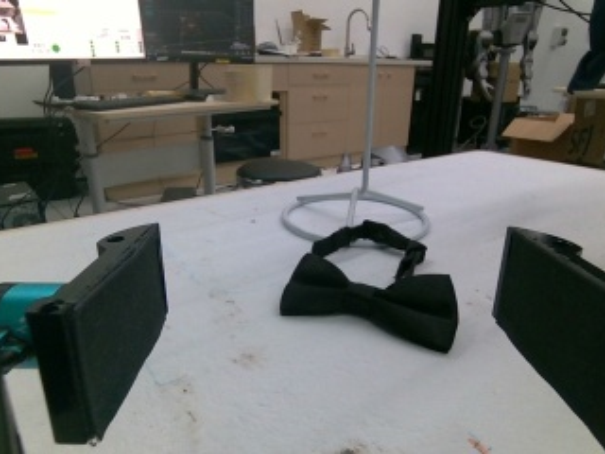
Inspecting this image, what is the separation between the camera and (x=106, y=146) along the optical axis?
235.9 cm

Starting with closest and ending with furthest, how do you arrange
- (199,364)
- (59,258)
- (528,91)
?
(199,364) < (59,258) < (528,91)

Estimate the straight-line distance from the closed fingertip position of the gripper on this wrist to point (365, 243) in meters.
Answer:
0.231

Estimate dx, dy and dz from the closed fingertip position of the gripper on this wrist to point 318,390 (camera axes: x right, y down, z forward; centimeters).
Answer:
(0.1, 6.6, 7.2)

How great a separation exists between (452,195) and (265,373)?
35.1cm

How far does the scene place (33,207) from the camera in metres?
1.427

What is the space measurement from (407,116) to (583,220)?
3.238 metres

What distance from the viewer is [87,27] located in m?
1.466

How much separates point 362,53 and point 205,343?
11.597 feet

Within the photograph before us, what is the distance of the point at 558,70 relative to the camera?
3762mm

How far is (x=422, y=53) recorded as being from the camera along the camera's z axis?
353.9 cm

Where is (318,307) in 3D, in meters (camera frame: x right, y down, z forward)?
(0.009, 0.047, 0.240)

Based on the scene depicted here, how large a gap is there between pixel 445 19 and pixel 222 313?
4.821 feet

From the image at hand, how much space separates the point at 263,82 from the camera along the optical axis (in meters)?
1.733

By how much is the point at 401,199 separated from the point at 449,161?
227 millimetres

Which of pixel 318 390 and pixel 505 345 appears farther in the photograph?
pixel 505 345

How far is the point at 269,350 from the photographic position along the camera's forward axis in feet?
0.689

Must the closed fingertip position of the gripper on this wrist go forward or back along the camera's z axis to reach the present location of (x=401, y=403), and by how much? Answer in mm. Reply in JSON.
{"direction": "forward", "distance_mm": 65}

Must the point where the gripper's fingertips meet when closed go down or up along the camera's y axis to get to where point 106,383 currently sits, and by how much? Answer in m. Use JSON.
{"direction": "down", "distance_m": 0.020}

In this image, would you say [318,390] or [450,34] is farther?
[450,34]

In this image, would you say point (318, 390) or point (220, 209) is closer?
point (318, 390)

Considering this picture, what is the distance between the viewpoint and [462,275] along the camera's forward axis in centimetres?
29.2

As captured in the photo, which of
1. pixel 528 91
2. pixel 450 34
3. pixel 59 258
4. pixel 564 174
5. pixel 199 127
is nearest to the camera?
pixel 59 258

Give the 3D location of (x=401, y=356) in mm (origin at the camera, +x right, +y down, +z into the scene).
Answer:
(50, 65, 208)

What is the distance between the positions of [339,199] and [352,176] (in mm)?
102

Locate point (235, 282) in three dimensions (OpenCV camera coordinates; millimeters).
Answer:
(-45, 38, 277)

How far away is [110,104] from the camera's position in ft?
4.497
